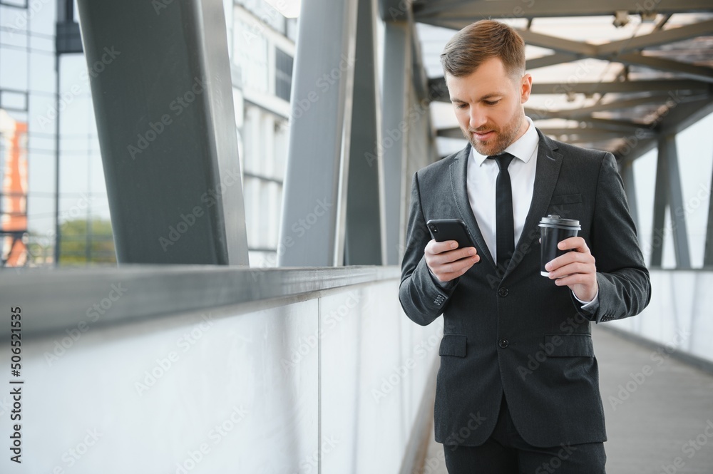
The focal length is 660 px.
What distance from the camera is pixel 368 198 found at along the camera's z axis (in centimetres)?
468

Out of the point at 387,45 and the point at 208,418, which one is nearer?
the point at 208,418

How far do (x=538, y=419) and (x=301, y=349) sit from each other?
1.86 feet

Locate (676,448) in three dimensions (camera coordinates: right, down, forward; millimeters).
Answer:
(2301, 1524, 4746)

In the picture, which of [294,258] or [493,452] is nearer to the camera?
[493,452]

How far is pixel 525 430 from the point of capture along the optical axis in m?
1.52

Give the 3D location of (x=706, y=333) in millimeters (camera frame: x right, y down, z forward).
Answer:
(4602, 1267, 8680)

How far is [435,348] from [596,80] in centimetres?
603

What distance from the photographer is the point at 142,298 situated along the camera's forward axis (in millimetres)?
770

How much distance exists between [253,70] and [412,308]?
188 centimetres

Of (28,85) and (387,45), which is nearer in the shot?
(28,85)

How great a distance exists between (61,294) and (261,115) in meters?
2.88

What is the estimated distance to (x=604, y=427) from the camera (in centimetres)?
158

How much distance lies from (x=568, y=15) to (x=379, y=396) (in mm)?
5624

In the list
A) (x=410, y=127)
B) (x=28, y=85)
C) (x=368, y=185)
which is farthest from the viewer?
(x=410, y=127)

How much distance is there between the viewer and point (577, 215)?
1.55m

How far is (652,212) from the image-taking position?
13.7 m

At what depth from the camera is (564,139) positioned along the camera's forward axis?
1642 centimetres

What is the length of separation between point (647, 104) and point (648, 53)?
238 centimetres

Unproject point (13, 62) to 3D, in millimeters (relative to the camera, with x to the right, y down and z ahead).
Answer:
(-1209, -617, 2328)

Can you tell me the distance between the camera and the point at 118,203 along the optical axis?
1374 mm

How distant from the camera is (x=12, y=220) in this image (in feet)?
5.95

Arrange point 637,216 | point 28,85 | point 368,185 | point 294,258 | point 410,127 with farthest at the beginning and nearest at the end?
point 637,216
point 410,127
point 368,185
point 294,258
point 28,85
